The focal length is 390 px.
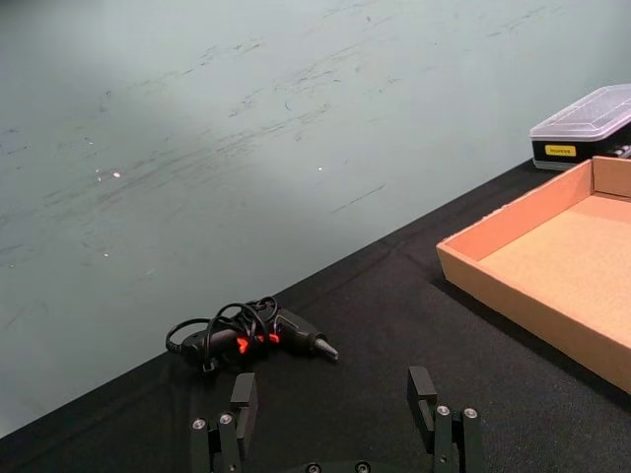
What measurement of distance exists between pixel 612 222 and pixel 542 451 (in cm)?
24.4

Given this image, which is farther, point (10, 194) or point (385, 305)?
point (10, 194)

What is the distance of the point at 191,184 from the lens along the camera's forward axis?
66.4 cm

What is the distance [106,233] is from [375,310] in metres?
0.497

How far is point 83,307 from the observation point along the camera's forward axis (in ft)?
2.197

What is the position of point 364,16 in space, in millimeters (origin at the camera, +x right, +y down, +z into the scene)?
(82, -371, 668)

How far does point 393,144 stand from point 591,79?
0.499 m

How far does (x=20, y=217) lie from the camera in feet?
1.980

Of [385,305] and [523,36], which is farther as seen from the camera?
[523,36]

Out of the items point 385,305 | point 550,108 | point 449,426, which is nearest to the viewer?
point 449,426

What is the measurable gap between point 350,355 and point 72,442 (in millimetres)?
274

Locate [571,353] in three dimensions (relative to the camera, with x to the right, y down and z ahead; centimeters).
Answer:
(16.5, 8.0, 24.9)

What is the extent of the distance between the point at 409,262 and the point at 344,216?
35.9cm

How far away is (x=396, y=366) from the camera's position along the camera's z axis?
0.301 metres

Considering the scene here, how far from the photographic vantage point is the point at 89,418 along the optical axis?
0.380 m

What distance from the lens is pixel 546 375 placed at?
24.8cm

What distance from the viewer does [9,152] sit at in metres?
0.575

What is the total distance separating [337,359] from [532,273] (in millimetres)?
184

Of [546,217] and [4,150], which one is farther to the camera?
[4,150]

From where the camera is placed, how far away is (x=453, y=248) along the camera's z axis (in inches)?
14.22

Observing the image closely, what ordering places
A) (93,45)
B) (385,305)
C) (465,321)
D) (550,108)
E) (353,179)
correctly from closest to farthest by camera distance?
(465,321)
(385,305)
(93,45)
(353,179)
(550,108)

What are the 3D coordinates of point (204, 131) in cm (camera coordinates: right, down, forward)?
(-18.7, -16.5, 64.6)

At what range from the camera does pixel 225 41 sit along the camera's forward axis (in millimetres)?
616
